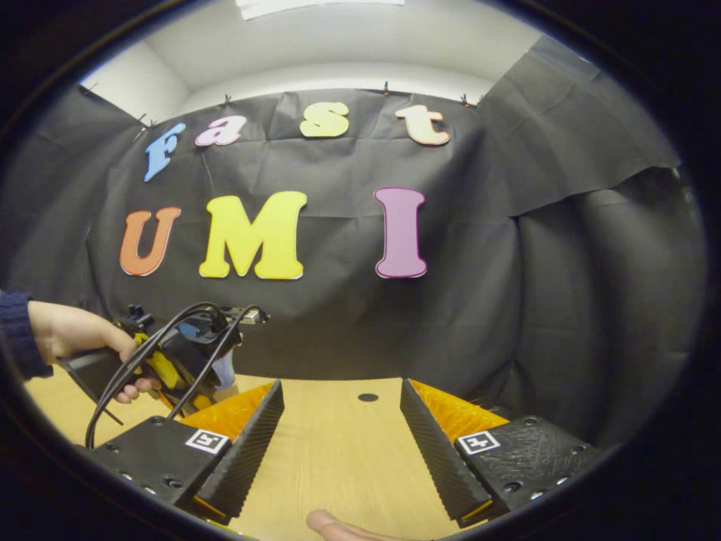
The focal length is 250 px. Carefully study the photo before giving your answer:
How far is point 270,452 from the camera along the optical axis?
0.27m

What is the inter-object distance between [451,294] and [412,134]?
2.121ft

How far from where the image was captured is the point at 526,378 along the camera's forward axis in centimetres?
56.0

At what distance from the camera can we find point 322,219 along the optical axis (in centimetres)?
68.5

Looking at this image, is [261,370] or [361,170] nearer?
[261,370]

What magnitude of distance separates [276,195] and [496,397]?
1.10 meters

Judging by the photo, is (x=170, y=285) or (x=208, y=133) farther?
(x=208, y=133)

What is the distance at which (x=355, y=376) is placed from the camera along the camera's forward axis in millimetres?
658

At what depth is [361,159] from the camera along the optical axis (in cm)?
73.5

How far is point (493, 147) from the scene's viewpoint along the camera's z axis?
2.261 ft

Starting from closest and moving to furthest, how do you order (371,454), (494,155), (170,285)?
1. (371,454)
2. (170,285)
3. (494,155)

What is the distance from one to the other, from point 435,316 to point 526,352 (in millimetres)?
351

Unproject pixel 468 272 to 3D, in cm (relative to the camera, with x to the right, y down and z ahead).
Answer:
(32.7, 0.5, 67.6)

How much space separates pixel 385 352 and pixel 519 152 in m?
0.86

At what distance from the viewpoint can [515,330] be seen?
2.142 feet

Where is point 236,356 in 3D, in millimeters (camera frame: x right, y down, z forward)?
(-373, 296, 618)

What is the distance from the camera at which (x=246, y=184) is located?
27.73 inches

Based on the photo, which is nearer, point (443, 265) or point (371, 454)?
point (371, 454)

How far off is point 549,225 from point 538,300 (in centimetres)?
24.9

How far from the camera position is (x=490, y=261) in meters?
0.67

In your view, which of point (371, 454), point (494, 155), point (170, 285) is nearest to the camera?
point (371, 454)

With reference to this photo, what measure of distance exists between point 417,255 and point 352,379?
0.46 m

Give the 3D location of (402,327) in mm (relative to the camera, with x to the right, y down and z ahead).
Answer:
(122, 187, 668)
